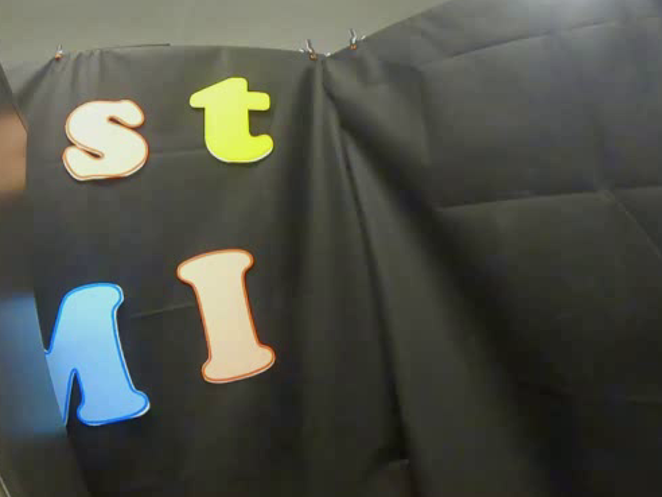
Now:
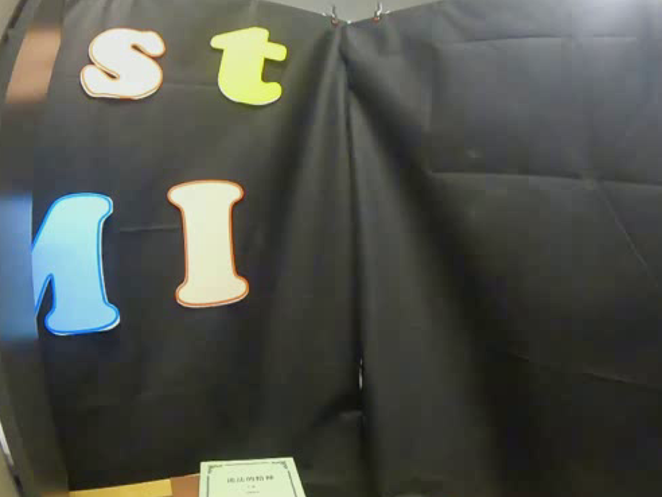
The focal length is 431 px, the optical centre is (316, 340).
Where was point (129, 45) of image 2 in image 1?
[106, 118]
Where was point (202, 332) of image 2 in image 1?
[234, 404]
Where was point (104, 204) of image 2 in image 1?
[113, 292]
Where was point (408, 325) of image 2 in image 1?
[442, 371]
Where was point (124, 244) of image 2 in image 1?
[142, 329]
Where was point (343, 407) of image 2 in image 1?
[389, 458]
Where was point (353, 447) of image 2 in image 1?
[404, 495]
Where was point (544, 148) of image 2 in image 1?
[549, 164]
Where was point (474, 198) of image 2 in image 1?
[487, 230]
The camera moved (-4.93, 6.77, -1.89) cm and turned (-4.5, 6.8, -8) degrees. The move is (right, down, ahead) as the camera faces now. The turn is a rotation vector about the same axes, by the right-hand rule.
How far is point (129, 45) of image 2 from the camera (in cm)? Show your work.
Match in image 1: (106, 118)
Lens distortion: too large to triangulate
Depth ≈ 67.0 cm
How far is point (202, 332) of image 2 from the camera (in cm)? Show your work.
Match in image 1: (234, 404)
Lens distortion: too large to triangulate
Depth ≈ 90.1 cm
